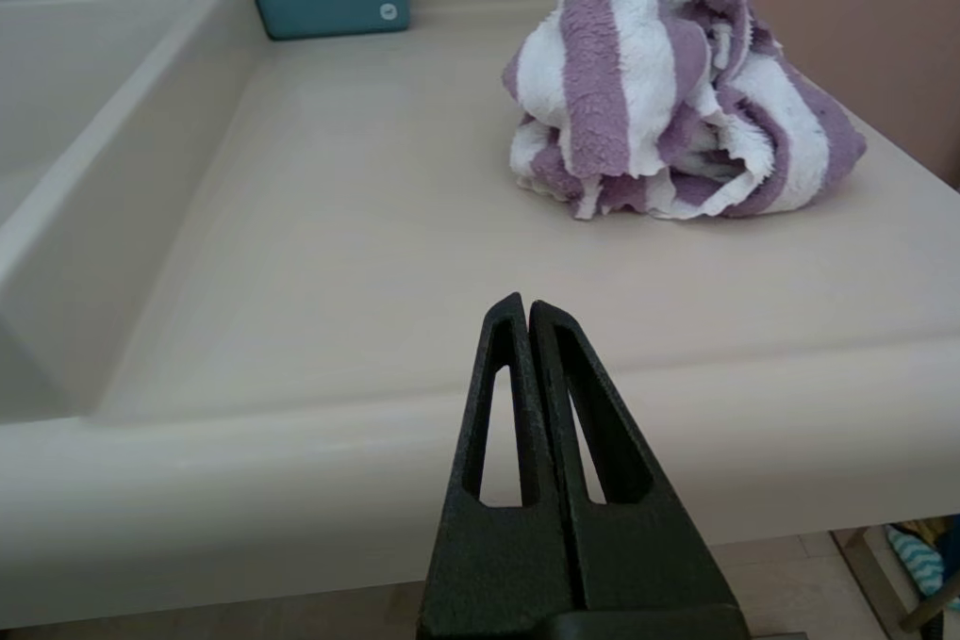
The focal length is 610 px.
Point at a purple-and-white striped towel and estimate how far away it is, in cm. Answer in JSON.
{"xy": [680, 128], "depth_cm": 24.0}
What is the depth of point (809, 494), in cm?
20.4
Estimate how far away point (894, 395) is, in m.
0.194
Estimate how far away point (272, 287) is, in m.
0.244
